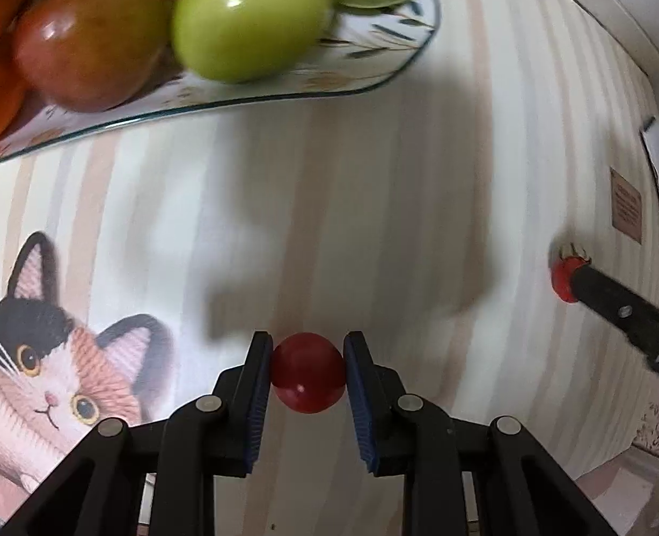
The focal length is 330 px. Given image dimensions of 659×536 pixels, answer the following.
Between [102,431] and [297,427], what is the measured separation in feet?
0.28

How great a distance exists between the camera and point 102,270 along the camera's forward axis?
107 mm

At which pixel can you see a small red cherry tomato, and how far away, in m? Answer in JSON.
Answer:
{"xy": [308, 376], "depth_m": 0.106}

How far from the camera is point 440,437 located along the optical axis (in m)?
0.07

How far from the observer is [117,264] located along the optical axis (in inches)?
4.24

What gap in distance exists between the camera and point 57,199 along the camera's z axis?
99mm

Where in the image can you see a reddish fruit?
(88,29)

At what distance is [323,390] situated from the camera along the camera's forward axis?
0.11 m

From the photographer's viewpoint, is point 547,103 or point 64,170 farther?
point 547,103

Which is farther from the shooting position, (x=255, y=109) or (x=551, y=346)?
(x=551, y=346)

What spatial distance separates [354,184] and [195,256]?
0.221ft

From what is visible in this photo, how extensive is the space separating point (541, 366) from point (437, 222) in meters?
0.11

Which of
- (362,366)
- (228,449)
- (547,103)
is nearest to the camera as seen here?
(228,449)

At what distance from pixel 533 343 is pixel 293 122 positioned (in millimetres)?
164

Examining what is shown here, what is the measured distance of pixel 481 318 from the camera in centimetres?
14.4

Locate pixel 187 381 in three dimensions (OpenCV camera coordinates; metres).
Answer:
(-0.055, 0.046, 0.116)

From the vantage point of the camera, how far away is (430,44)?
132mm

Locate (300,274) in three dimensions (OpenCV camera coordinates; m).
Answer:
(-0.011, 0.003, 0.124)

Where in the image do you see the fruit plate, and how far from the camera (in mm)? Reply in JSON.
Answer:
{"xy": [373, 67], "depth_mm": 126}

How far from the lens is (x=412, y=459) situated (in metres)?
0.06
